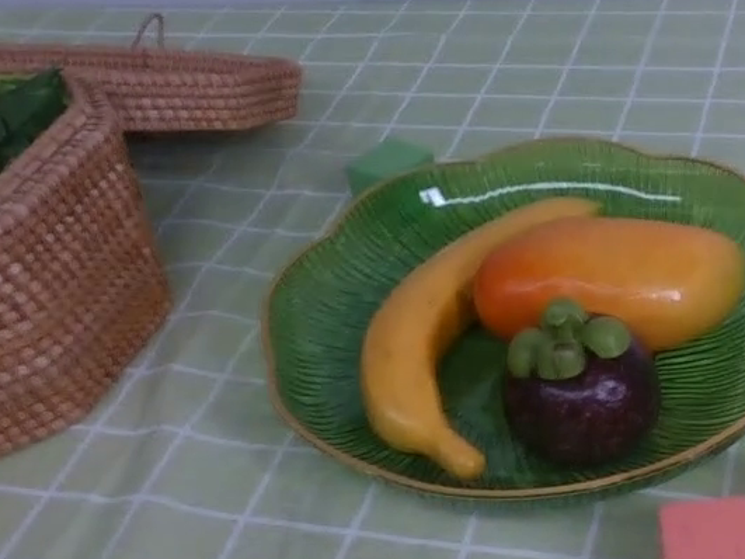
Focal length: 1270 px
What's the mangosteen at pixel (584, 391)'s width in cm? 6.2 centimetres.
